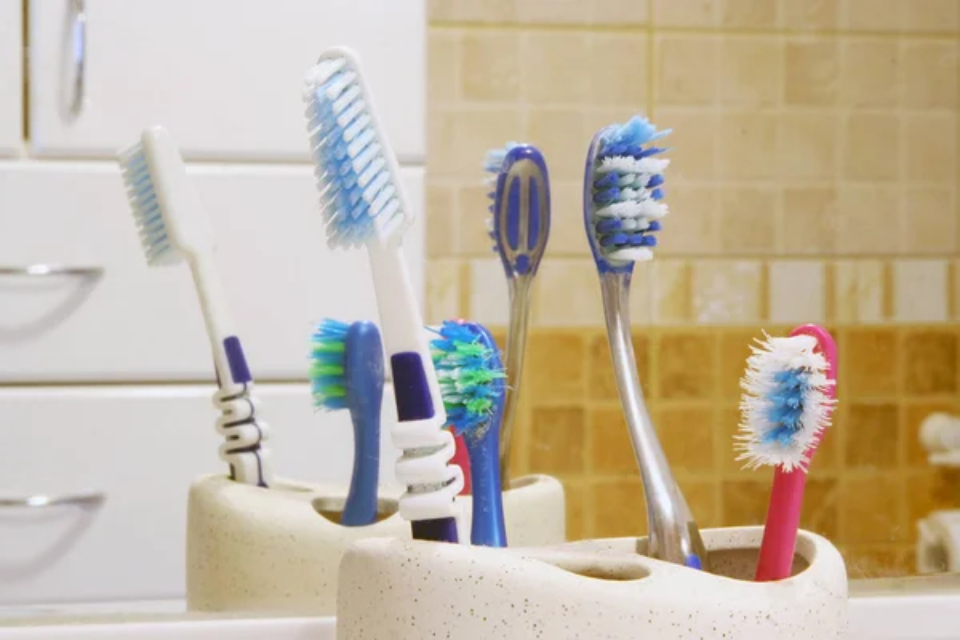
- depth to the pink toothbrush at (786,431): 35.1 cm
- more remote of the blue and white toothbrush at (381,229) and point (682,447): point (682,447)
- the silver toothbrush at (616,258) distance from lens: 39.1 cm
